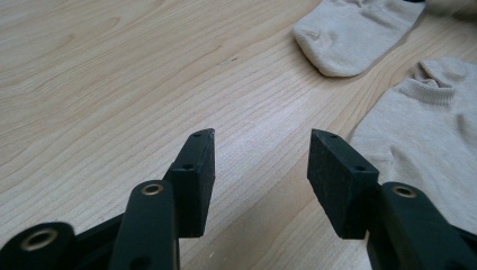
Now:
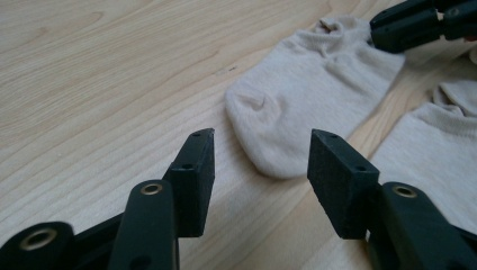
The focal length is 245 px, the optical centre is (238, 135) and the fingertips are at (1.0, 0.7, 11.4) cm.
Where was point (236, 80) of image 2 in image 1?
[239, 69]
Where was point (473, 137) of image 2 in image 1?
[446, 105]
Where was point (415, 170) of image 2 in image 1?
[395, 135]
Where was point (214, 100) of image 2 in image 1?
[219, 86]
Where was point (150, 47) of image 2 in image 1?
[162, 45]
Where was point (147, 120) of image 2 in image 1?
[164, 106]
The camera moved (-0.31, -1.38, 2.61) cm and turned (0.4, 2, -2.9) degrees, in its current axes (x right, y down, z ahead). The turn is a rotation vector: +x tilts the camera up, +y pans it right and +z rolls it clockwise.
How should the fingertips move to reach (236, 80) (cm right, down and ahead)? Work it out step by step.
In image 1: (239, 69)
Lens distortion: small
Corrected for the turn = (239, 69) rotated by (-0.4, -2, 2.9) degrees = (234, 71)
Disparity in y = 71 - 80 = -9 px, too small to triangulate
Depth: about 17.1 cm
Right of the camera = (x - centre x) * depth / focal length = (236 - 238) * 17.1 / 245 = -0.1 cm
Down from the camera = (y - centre y) * depth / focal length = (80 - 135) * 17.1 / 245 = -3.8 cm
Offset = (right, down, depth) - fingertips = (-0.1, -3.8, 17.1) - (1.0, 0.7, 11.4) = (-1.1, -4.5, 5.7) cm
If I closed now, would that point be between the fingertips? no
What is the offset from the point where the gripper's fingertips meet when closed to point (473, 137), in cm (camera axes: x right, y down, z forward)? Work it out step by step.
In image 1: (446, 105)
Lens distortion: small
Corrected for the turn = (446, 105) rotated by (-0.4, -2, 2.9) degrees = (433, 118)
Disparity in x = 433 - 473 = -40 px
Pixels from centre = 433 - 238 = 195 px
Depth = (focal length * move right - pixels from centre * move ahead) / disparity = (245 * (-0.31) - 195 * 2.61) / (-40) = (-75.95 - 508.95) / (-40) = -584.9 / (-40) = 14.6 cm
Right of the camera = (x - centre x) * depth / focal length = (473 - 238) * 14.6 / 245 = 14.0 cm
Down from the camera = (y - centre y) * depth / focal length = (137 - 135) * 14.6 / 245 = 0.1 cm
Offset = (right, down, depth) - fingertips = (14.0, 0.1, 14.6) - (1.0, 0.7, 11.4) = (13.0, -0.6, 3.2) cm
If I closed now, would that point be between the fingertips? no
